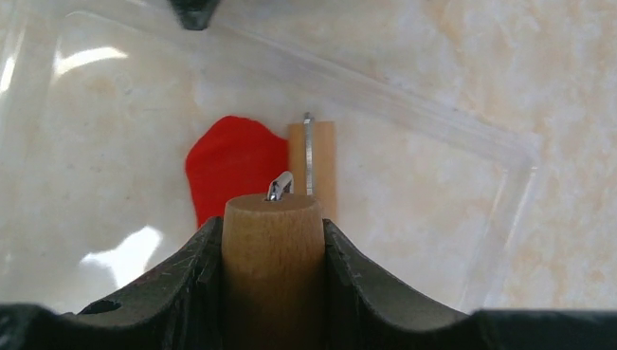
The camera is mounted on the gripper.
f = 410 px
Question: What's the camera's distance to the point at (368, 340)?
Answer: approximately 6.8 centimetres

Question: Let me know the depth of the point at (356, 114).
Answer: approximately 29.5 centimetres

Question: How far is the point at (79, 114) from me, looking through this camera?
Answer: approximately 23.0 centimetres

